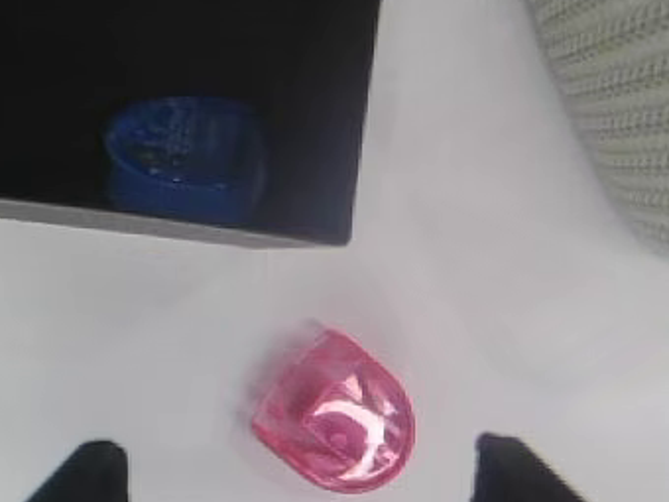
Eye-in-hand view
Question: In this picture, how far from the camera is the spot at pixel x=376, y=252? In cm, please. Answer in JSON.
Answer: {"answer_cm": 27.5}

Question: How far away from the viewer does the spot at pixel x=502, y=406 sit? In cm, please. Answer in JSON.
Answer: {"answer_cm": 28.3}

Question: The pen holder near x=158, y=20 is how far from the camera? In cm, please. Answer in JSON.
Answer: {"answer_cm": 25.3}

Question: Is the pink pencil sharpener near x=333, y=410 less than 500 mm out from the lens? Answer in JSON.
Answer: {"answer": true}

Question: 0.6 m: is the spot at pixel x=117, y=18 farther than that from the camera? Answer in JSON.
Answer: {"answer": false}

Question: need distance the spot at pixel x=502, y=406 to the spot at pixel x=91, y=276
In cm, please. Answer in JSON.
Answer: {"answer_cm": 12.3}

